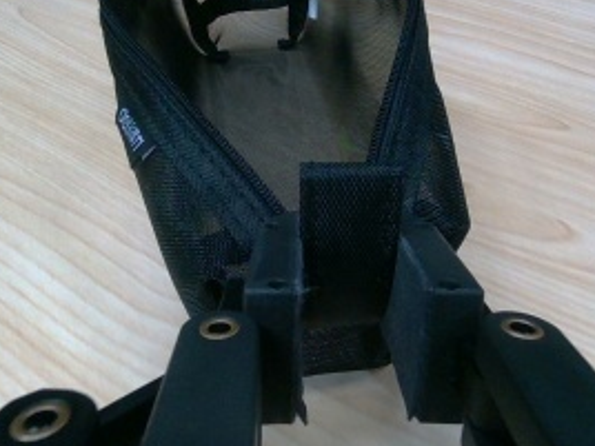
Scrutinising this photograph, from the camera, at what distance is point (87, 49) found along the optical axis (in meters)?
0.28

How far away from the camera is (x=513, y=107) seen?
0.24 meters

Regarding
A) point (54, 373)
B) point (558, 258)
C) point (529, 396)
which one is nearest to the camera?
point (529, 396)

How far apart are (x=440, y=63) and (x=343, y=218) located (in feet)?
0.67

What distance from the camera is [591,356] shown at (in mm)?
154

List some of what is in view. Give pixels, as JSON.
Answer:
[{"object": "mesh pouch", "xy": [192, 176]}]

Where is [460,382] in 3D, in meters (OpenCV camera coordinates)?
(0.027, 0.026, 0.079)

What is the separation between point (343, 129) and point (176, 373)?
17.7 cm

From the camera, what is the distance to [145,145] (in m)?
0.12

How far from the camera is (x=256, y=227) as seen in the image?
0.327 ft

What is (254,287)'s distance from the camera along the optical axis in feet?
0.24

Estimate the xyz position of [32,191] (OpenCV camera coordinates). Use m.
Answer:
(-0.116, -0.014, 0.209)

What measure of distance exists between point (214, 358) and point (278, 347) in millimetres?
13

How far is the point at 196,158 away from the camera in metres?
0.11

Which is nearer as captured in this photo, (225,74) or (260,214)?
(260,214)

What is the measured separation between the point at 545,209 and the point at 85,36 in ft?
0.89

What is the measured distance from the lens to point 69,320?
6.59 inches

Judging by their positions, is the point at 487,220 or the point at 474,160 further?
the point at 474,160
